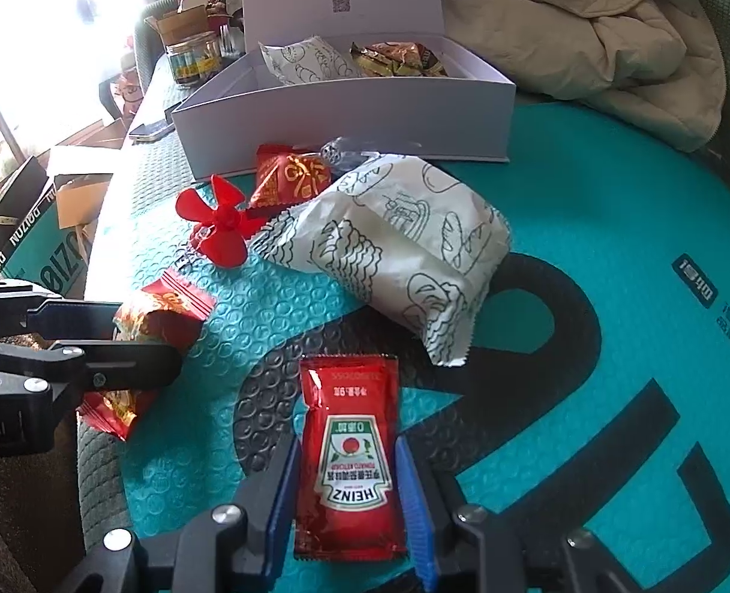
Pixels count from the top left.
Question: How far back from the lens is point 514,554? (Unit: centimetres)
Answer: Roughly 5.7 cm.

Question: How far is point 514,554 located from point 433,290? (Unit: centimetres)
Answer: Roughly 8.9 cm.

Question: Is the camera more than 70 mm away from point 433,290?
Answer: Yes.

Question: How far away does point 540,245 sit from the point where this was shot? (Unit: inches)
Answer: Roughly 7.3 in.

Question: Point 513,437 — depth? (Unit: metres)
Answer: Roughly 0.123 m.

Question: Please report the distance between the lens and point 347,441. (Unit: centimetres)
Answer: Roughly 11.7 cm.

